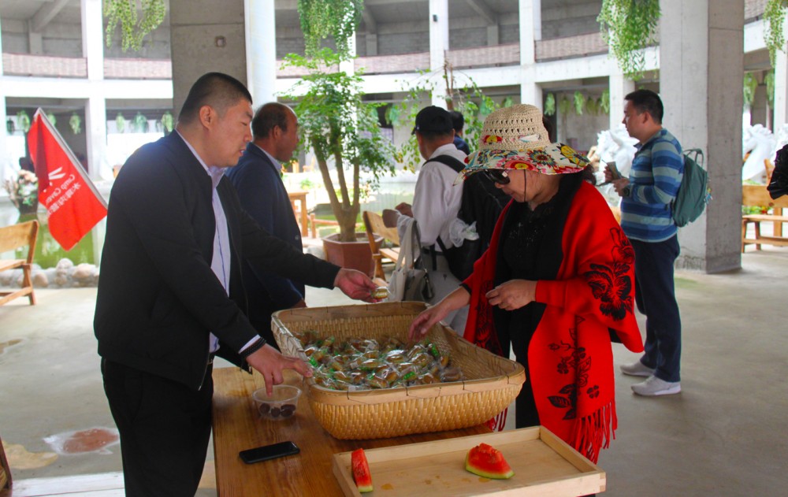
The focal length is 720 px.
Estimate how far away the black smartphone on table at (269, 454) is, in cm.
169.9
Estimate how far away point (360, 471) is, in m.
1.474
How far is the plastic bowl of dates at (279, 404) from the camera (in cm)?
196.8
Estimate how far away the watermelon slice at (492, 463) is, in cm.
153.0
